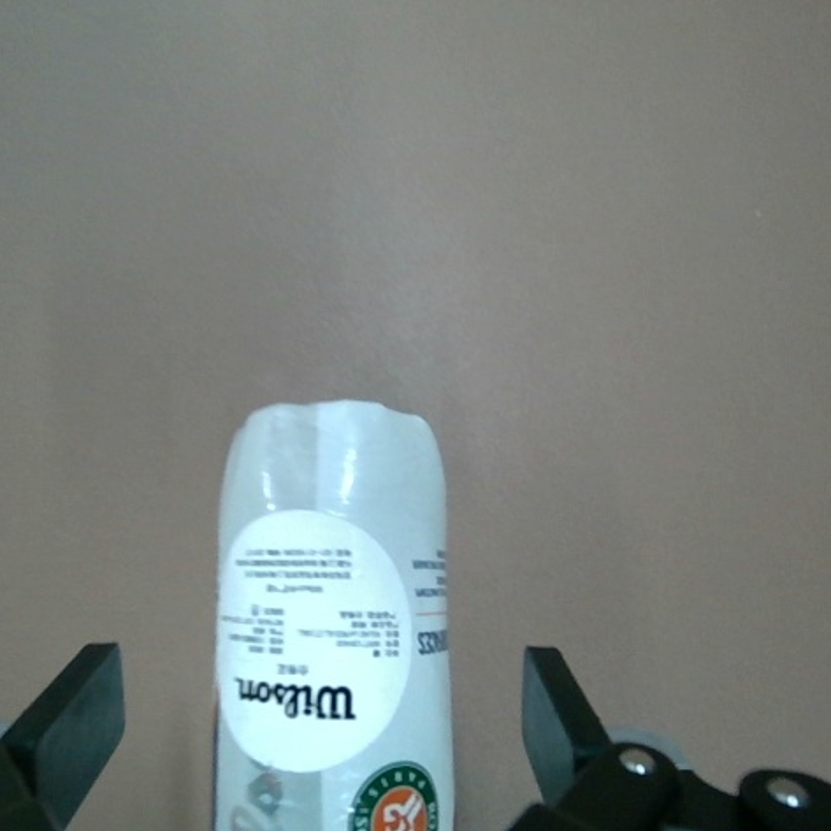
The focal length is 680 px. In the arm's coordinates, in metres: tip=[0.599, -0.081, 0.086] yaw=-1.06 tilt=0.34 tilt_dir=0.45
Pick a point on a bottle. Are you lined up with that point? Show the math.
Bottle: at (334, 747)
Going straight down, the gripper lands at: (327, 676)
Gap right in the picture ≈ 0.001 m
Gap up in the picture ≈ -0.018 m
Picture right, in the arm's axes = (cos(yaw), sin(yaw)) = (cos(-1.06), sin(-1.06)) = (0.489, -0.872)
Picture up, in the arm's axes = (-sin(yaw), cos(yaw)) = (0.872, 0.489)
Move = gap right · picture right + gap up · picture up = 0.001 · (0.489, -0.872) + (-0.018) · (0.872, 0.489) = (-0.015, -0.010) m
New position = tip + move = (0.599, -0.081) + (-0.015, -0.010) = (0.584, -0.091) m
Length of the move = √((-0.015)² + (-0.010)²) = 0.018 m
Lined up (within 0.02 m)? 0.018 < 0.02, so yes
